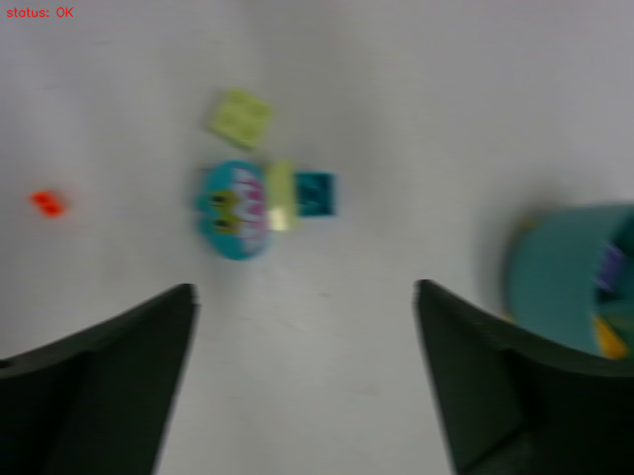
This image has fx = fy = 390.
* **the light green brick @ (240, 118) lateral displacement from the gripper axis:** 5cm left
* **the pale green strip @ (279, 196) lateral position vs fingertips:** 2cm left
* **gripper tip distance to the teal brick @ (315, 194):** 14cm
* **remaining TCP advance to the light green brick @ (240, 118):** 15cm
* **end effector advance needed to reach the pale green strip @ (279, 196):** 11cm
